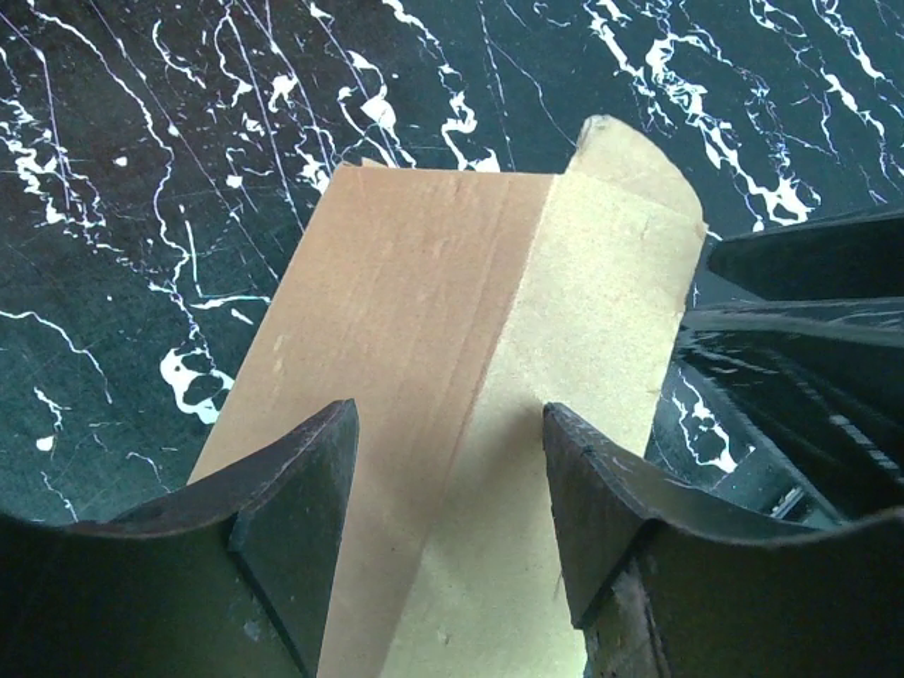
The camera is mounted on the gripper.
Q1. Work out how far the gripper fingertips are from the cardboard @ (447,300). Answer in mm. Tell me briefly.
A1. roughly 37 mm

